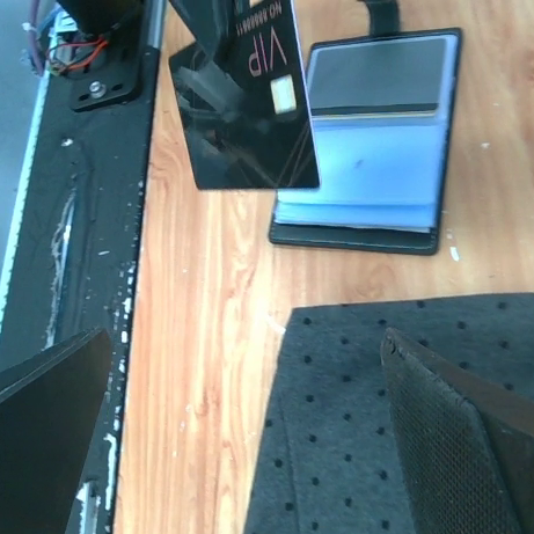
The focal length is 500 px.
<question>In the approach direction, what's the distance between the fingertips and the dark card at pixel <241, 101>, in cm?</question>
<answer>Around 7.1 centimeters forward.</answer>
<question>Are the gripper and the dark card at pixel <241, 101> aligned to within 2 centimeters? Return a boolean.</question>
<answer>false</answer>
